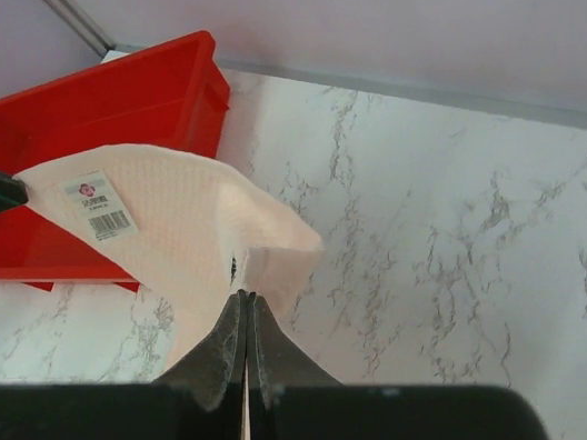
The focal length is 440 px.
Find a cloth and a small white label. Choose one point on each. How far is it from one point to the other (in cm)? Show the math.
Cloth: pixel (212, 228), depth ≈ 21.8 cm
Small white label: pixel (91, 192), depth ≈ 24.8 cm
Difference across the image ≈ 7.5 cm
Depth difference = 24.8 - 21.8 = 3.0 cm
Straight-line distance = sqrt(difference across the image^2 + depth difference^2) = sqrt(7.5^2 + 3.0^2) = 8.1 cm
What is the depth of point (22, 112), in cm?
66.6
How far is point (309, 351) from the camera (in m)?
0.362
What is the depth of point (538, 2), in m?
0.278
